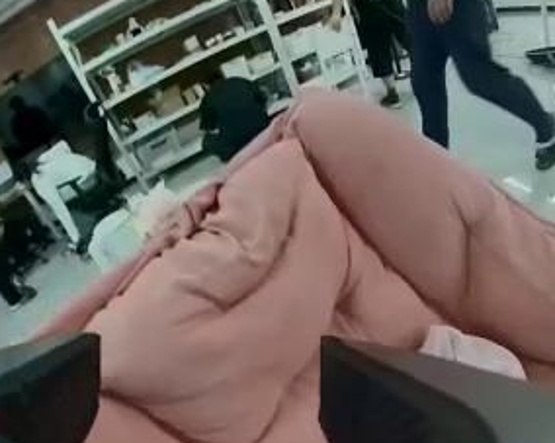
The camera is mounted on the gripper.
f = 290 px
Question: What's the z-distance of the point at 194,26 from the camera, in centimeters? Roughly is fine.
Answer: 319 centimeters

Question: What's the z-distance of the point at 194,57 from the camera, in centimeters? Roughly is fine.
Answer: 289 centimeters

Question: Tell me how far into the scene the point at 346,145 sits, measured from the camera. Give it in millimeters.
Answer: 403 millimeters

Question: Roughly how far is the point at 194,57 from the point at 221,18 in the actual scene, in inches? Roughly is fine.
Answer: 37 inches

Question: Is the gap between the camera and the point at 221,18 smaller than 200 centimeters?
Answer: Nope

